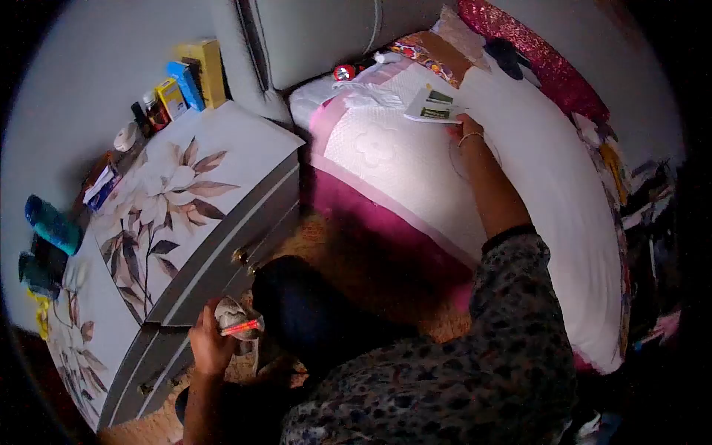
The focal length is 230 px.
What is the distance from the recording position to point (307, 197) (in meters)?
0.862

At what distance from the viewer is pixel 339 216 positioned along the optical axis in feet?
2.523

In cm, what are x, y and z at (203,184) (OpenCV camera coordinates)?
(-27.7, -6.7, 38.0)

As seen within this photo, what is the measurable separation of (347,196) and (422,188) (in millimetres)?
238

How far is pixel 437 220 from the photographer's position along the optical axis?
20.21 inches

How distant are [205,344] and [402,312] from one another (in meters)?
0.572

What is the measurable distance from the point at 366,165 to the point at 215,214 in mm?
340

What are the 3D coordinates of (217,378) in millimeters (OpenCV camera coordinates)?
(-222, 276, 276)

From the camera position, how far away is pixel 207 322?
0.925 ft

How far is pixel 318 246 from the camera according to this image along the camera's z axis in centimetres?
85.9

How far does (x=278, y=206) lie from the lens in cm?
56.4

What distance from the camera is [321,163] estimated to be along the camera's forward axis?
57.7 centimetres

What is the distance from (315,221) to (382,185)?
0.428 m

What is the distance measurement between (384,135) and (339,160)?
0.417ft

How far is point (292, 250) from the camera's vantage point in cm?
87.6

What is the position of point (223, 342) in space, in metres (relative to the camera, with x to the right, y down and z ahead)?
(-0.197, 0.198, 0.290)

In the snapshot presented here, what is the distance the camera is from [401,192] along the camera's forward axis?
1.689 ft

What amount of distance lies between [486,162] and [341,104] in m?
0.342
